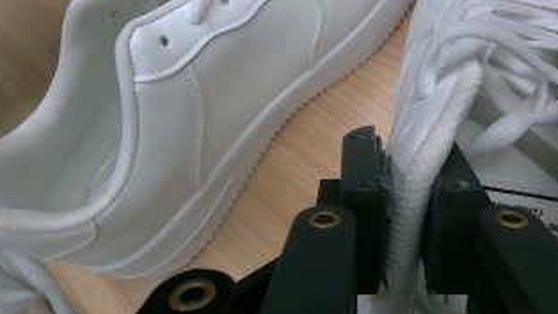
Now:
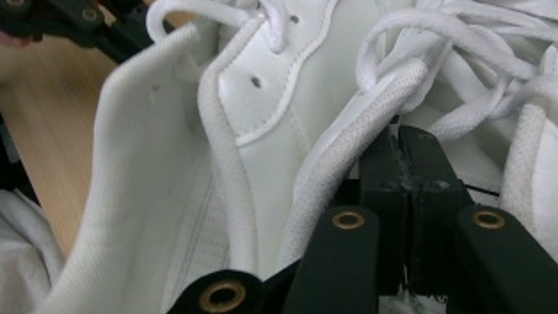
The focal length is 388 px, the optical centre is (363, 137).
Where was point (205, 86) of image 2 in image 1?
moved
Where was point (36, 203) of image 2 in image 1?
hidden
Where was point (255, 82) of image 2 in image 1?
moved
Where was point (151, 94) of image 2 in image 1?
moved
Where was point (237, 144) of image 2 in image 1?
moved
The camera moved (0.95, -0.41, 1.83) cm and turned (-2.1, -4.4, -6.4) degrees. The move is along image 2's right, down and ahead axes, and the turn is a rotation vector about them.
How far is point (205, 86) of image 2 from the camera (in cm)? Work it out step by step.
Match in image 1: it moved, so can't triangulate
Estimated depth: about 10.3 cm
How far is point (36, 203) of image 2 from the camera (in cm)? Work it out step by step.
Match in image 1: hidden, so can't triangulate
Estimated depth: about 25.8 cm
